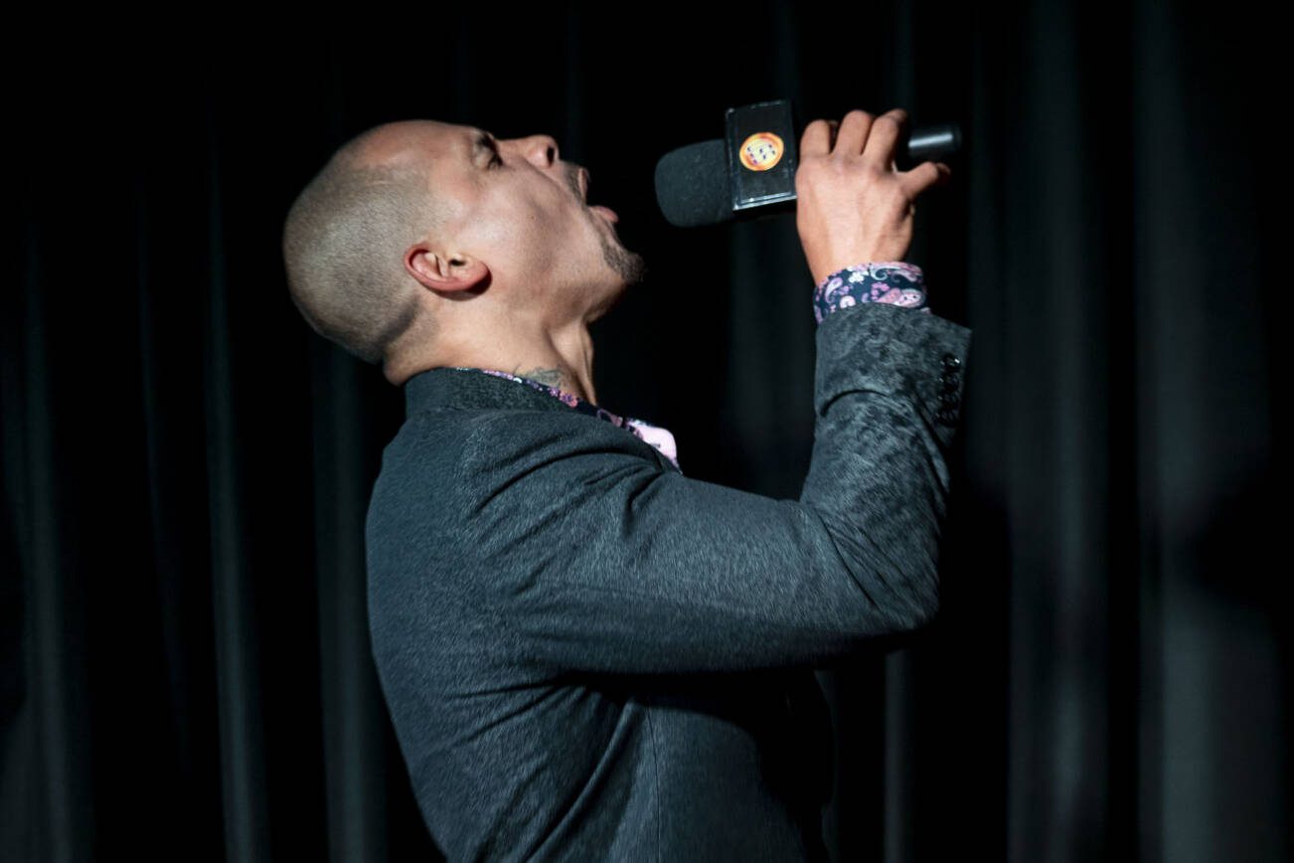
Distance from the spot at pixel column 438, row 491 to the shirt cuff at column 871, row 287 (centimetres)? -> 31 centimetres
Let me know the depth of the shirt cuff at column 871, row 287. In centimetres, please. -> 101 centimetres
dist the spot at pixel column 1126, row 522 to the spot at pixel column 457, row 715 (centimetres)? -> 76 centimetres
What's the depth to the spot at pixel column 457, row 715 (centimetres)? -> 104 centimetres
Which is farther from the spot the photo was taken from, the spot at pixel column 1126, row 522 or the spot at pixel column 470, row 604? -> the spot at pixel column 1126, row 522
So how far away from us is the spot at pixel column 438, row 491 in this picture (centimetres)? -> 103 centimetres
